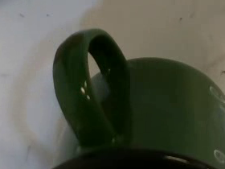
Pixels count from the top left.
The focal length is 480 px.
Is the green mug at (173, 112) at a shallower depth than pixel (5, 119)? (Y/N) Y.
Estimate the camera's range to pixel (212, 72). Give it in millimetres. Roughly 255 millimetres from the viewpoint.
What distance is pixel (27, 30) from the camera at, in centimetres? Roughly 27 centimetres from the viewpoint.
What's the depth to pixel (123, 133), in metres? It's roughly 0.15 metres from the lens.
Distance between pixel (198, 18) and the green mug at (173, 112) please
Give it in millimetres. Straight line: 103 millimetres.
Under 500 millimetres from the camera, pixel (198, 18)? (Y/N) Y.
